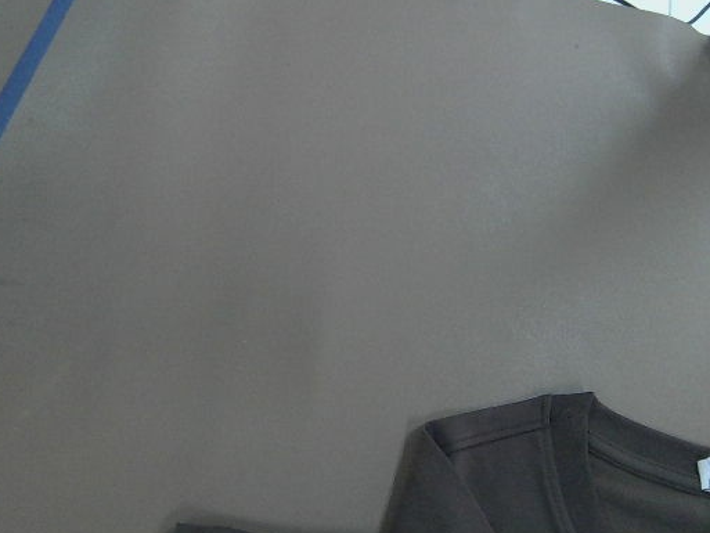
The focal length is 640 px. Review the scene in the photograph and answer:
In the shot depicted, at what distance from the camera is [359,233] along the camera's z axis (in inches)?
12.44

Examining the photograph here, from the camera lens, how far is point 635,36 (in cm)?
40.2

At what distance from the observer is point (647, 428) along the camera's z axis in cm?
30.6

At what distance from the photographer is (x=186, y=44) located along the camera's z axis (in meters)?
0.337

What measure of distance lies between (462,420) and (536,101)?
188 millimetres

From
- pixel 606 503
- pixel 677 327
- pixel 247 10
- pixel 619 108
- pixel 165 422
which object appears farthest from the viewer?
pixel 619 108

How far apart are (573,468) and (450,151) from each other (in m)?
0.168

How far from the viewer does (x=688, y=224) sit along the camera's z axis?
357mm

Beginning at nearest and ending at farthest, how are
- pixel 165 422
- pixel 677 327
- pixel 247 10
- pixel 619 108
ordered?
pixel 165 422
pixel 677 327
pixel 247 10
pixel 619 108

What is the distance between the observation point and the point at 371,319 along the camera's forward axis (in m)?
0.301

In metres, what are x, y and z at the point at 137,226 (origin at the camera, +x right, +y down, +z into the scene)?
(-0.100, -0.019, 0.295)

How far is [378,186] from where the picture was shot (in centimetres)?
32.8

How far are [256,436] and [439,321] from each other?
100 mm

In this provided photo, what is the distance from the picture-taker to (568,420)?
0.298 metres

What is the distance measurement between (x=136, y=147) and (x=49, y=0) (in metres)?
0.099

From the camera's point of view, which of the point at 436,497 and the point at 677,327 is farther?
the point at 677,327

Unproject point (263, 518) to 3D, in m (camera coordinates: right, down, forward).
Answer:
(-0.037, 0.102, 0.259)

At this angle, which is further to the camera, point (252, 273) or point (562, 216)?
point (562, 216)

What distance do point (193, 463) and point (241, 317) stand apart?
6.6 centimetres

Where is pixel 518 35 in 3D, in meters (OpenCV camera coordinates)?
(0.096, -0.136, 0.385)

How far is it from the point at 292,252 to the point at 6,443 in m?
0.144

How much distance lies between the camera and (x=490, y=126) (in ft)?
1.168

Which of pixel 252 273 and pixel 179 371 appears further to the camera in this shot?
pixel 252 273
